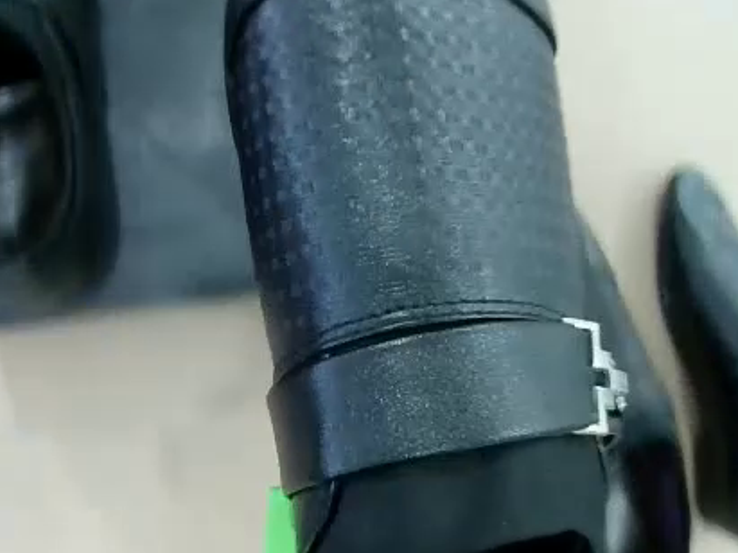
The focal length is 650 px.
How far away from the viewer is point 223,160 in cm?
33.1

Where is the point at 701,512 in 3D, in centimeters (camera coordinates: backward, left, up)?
(-43.6, -26.0, -17.2)

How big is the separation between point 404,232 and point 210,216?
0.793 ft

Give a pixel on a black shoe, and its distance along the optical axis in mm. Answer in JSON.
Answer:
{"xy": [401, 176], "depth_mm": 109}

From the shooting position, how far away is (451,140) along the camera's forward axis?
11.0 centimetres

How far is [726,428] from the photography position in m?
0.395

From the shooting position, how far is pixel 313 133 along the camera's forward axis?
0.114m

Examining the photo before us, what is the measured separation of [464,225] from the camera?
0.107 metres

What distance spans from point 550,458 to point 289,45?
86mm

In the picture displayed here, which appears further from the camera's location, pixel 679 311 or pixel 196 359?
pixel 679 311

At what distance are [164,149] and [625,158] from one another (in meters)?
0.334

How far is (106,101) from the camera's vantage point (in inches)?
12.35

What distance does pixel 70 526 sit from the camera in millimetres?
352

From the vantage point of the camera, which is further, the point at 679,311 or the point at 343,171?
the point at 679,311

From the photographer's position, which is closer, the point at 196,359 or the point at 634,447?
the point at 634,447

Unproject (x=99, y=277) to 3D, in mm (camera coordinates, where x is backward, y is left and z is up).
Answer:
(-319, 139, 1)

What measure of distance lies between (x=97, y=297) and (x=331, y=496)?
25.6cm

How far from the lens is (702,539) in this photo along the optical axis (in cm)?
43.8
